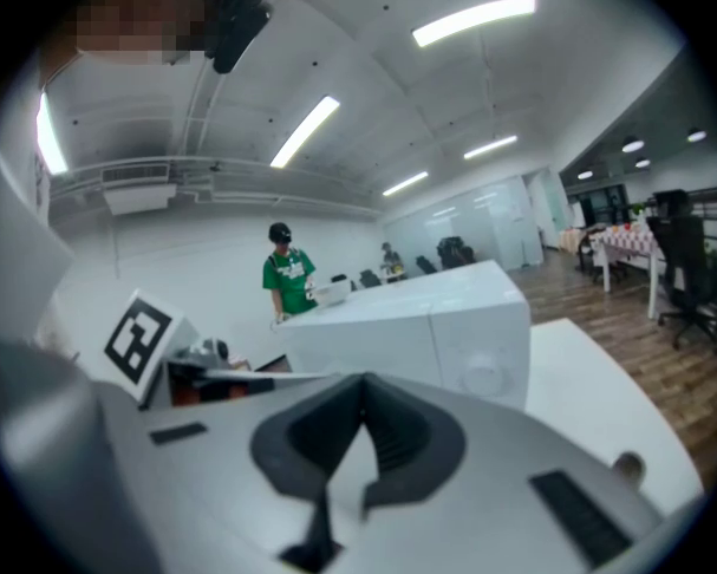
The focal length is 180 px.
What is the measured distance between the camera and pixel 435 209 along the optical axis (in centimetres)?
465.9

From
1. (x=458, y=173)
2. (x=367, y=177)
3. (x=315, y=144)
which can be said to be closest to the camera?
(x=315, y=144)

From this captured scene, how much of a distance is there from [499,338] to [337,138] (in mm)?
4145

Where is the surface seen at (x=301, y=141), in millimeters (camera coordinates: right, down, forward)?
(-703, -1788, 1771)

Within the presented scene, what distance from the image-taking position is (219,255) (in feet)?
7.987

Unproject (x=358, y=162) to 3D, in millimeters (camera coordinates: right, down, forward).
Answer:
(-13, -3173, 3986)

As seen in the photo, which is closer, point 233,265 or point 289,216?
point 233,265

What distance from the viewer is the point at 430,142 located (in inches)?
135.49

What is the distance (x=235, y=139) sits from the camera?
2.023 meters

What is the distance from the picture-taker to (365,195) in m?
5.374

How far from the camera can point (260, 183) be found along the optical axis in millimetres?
2871

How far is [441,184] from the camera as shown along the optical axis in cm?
435.0

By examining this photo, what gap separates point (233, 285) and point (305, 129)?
2456 millimetres

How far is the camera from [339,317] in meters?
0.293

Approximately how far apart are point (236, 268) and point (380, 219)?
471.6 centimetres

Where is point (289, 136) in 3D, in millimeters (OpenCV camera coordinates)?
(-808, -1756, 1637)

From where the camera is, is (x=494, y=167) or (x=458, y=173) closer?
(x=494, y=167)

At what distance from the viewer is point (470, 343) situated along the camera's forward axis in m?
0.155

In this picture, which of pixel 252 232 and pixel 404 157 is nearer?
pixel 252 232

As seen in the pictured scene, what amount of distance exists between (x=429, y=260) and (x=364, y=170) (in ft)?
10.605

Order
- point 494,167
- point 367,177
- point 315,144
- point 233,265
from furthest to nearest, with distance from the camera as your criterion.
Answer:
point 367,177, point 494,167, point 315,144, point 233,265

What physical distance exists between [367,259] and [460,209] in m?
2.978

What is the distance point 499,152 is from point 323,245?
510.3 centimetres
